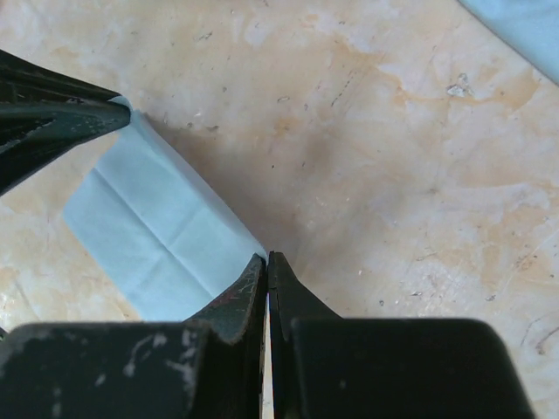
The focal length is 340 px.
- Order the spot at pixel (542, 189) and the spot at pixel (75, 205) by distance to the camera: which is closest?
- The spot at pixel (542, 189).
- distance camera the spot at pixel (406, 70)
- 17.0 cm.
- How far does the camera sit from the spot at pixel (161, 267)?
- 19.8 cm.
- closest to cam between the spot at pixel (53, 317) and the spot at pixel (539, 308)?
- The spot at pixel (539, 308).
